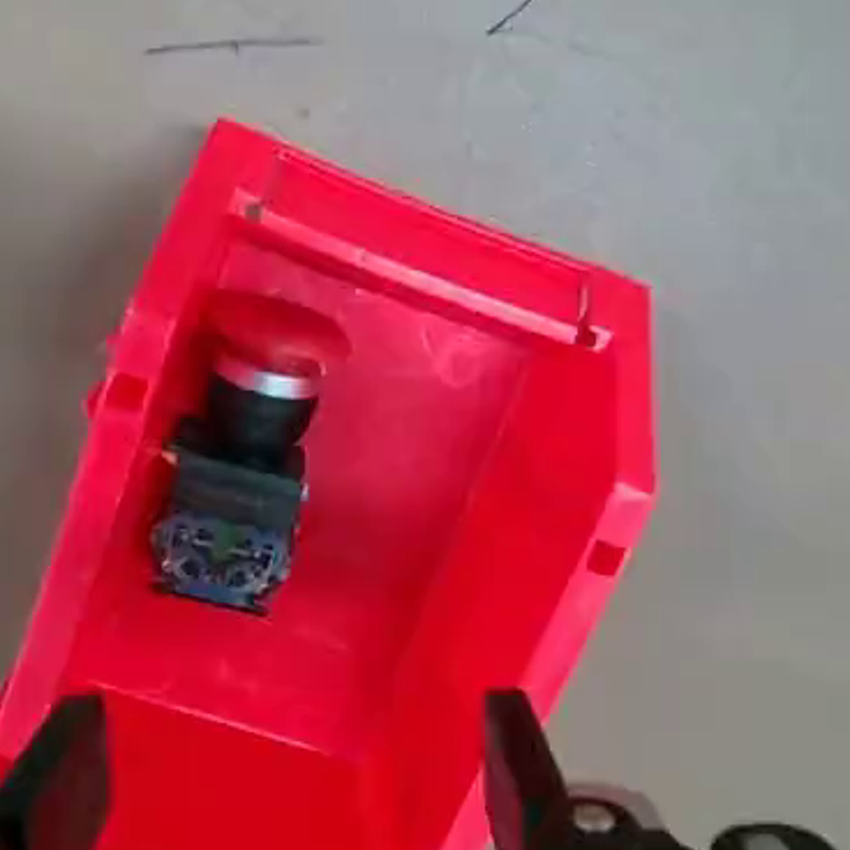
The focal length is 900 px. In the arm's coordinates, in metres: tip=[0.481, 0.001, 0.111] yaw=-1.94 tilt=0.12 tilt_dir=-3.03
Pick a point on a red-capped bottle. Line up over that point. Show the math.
Red-capped bottle: pixel (243, 465)
Spot straight below the gripper: (300, 561)
Error right in the picture ≈ -0.013 m
Error up in the picture ≈ 0.025 m
Picture right, in the arm's axes = (cos(yaw), sin(yaw)) = (cos(-1.94), sin(-1.94)) = (-0.361, -0.933)
Picture up, in the arm's axes = (-sin(yaw), cos(yaw)) = (0.933, -0.361)
Move = error right × picture right + error up × picture up = -0.013 × (-0.361, -0.933) + 0.025 × (0.933, -0.361) = (0.028, 0.003) m
New position = tip + move = (0.481, 0.001) + (0.028, 0.003) = (0.509, 0.004) m
Distance to move = √(0.028² + 0.003²) = 0.028 m
Lined up to begin with (within 0.02 m)? 0.028 ≥ 0.02, so no
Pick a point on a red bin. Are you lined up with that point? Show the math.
Red bin: pixel (370, 634)
Spot straight below the gripper: (300, 561)
Error right in the picture ≈ 0.020 m
Error up in the picture ≈ -0.034 m
Picture right, in the arm's axes = (cos(yaw), sin(yaw)) = (cos(-1.94), sin(-1.94)) = (-0.361, -0.933)
Picture up, in the arm's axes = (-sin(yaw), cos(yaw)) = (0.933, -0.361)
Move = error right × picture right + error up × picture up = 0.020 × (-0.361, -0.933) + (-0.034) × (0.933, -0.361) = (-0.039, -0.006) m
New position = tip + move = (0.481, 0.001) + (-0.039, -0.006) = (0.442, -0.005) m
Distance to move = √((-0.039)² + (-0.006)²) = 0.039 m
Lined up (within 0.02 m)? 0.039 ≥ 0.02, so no
